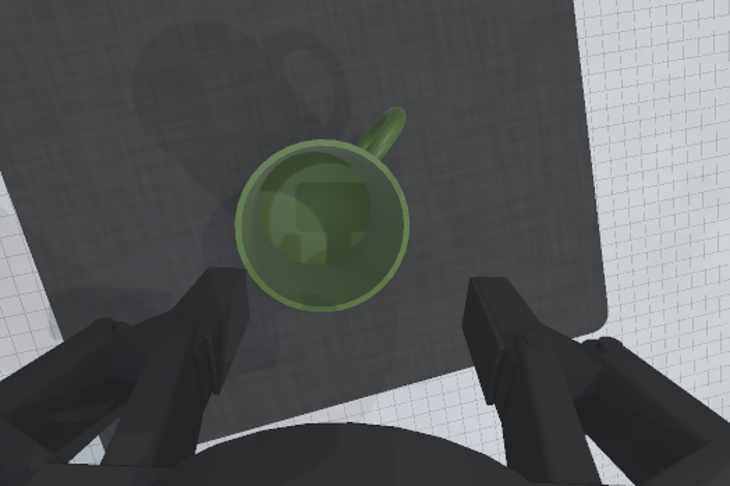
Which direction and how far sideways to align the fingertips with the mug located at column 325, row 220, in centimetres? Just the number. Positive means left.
2.6
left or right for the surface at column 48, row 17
left
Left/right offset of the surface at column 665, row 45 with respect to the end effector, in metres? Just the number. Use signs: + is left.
-0.232
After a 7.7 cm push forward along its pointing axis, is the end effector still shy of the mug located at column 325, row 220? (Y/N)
Y.
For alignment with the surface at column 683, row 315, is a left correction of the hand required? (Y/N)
N.
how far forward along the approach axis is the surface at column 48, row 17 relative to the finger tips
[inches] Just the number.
7.8
